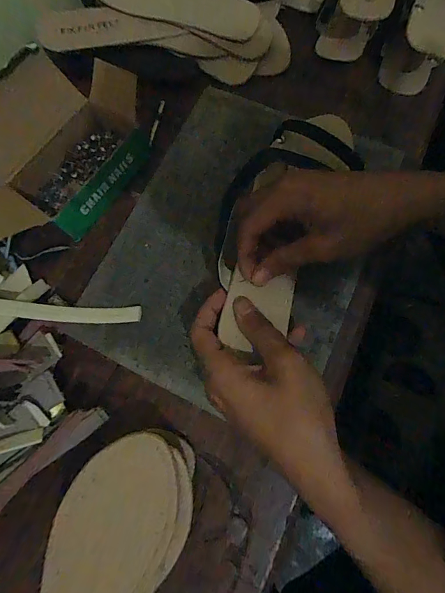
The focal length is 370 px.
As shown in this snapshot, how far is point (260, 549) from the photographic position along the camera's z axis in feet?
1.022

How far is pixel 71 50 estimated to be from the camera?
14.42 inches

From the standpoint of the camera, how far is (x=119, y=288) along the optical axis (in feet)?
1.098

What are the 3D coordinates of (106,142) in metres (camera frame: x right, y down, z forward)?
(-0.123, -0.164, 0.366)

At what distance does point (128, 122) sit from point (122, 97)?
25 millimetres

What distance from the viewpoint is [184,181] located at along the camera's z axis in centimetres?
35.2

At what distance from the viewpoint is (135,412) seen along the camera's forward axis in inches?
13.08

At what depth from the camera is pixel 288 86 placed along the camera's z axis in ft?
1.271

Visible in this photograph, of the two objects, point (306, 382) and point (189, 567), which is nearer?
point (306, 382)

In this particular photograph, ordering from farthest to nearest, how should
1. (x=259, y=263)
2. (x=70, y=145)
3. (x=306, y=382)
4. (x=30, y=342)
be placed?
(x=70, y=145) > (x=30, y=342) > (x=259, y=263) > (x=306, y=382)

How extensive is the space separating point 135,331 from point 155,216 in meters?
0.108

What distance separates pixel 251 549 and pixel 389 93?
0.441 metres

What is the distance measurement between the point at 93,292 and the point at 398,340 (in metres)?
0.324

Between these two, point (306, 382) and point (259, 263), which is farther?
point (259, 263)

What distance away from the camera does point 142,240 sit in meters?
0.343

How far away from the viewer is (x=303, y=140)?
1.000 feet

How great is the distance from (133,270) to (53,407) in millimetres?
123

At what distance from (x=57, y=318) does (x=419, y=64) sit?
0.440 meters

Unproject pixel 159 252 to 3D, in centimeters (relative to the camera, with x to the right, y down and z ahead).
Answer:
(-6.0, -4.6, 34.1)

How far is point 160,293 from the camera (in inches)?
13.14

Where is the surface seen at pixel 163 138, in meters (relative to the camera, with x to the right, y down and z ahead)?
(-0.065, -0.172, 0.373)

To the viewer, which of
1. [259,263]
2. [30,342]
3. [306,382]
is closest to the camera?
[306,382]
